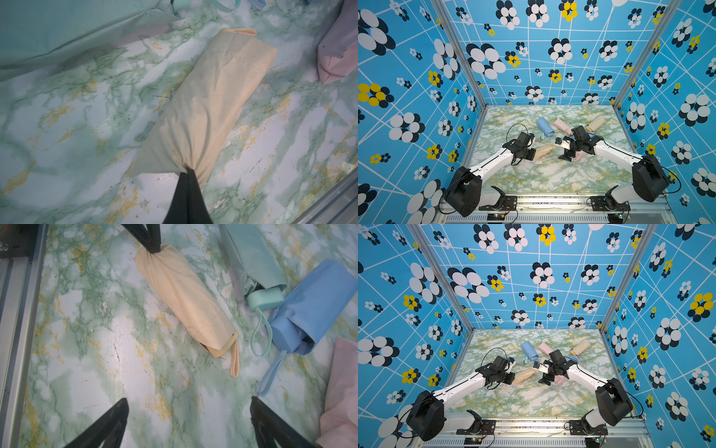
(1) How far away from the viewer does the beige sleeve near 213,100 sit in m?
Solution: 0.11
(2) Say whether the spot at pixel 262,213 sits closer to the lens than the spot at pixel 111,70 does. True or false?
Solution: false
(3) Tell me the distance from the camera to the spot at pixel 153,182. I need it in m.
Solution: 0.15
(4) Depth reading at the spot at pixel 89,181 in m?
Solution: 0.14
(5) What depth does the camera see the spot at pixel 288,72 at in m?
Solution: 0.21
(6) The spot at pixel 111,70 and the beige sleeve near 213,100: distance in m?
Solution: 0.12
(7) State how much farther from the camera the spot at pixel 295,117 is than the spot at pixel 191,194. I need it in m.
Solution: 0.14
